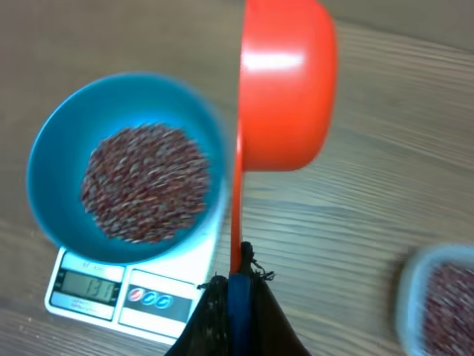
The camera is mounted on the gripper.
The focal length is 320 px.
Determine whether the bowl seen at <129, 99> is wider than 3.6 inches.
=> yes
